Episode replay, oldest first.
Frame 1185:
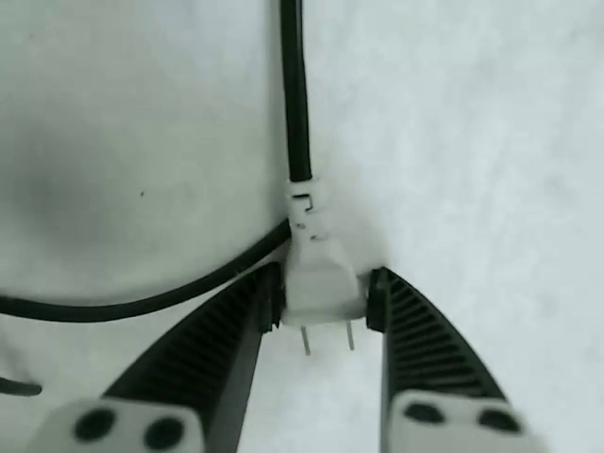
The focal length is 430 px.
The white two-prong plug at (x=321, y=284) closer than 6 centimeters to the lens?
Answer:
No.
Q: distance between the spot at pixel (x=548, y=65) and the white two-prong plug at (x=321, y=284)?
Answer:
7.4 centimeters.
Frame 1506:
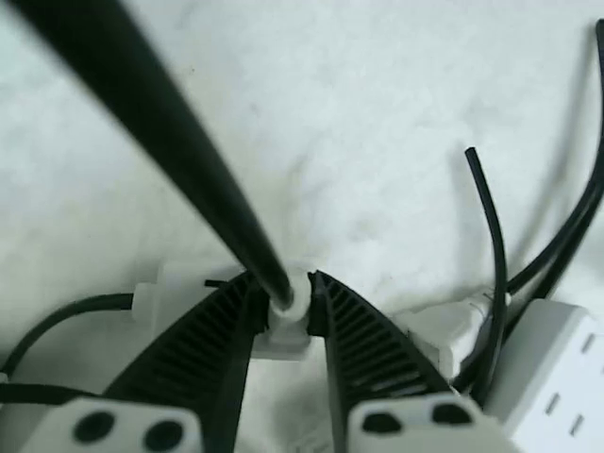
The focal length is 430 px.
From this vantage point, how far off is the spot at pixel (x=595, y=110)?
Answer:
17.5 centimeters.
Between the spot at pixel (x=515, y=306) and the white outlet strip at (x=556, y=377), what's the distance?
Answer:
3.1 centimeters.
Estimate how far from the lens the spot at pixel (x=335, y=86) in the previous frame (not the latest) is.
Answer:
9.9 centimeters.
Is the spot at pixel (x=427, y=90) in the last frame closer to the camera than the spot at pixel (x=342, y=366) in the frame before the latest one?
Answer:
No.
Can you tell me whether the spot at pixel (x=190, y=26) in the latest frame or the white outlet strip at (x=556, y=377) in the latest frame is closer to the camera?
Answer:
The white outlet strip at (x=556, y=377) in the latest frame.
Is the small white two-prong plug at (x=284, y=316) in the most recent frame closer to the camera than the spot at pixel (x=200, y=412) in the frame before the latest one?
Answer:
No.
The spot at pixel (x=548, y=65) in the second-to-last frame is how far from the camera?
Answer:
9.7 centimeters.
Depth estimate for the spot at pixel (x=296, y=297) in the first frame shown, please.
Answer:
11.5 centimeters.
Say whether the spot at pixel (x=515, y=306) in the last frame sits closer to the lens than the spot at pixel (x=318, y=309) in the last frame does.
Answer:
No.
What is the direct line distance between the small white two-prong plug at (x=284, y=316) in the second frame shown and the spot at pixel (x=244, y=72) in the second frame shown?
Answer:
9.9 centimeters.
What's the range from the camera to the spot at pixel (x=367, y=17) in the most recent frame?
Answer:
17.6 centimeters.
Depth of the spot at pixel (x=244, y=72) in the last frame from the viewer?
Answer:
16.9 centimeters.
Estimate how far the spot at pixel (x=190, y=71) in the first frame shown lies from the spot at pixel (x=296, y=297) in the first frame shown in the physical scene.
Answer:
6.2 centimeters.
